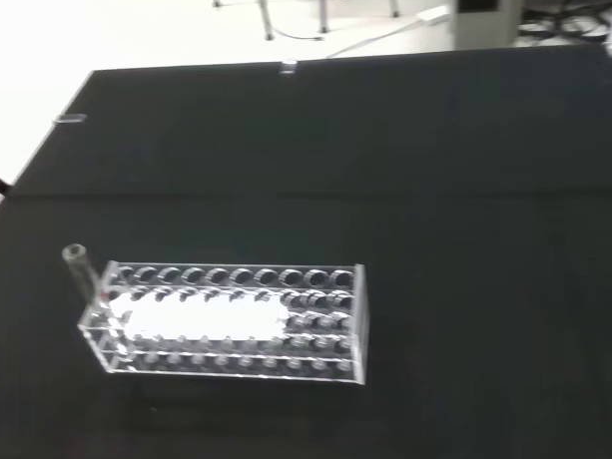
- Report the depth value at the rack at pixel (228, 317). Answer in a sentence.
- It's 57.1 cm away.
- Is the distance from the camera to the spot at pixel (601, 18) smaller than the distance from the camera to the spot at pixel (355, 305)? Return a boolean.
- False
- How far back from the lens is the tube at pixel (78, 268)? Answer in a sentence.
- That's 50.9 cm.
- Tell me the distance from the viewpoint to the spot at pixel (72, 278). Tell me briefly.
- 70.1 cm, roughly.
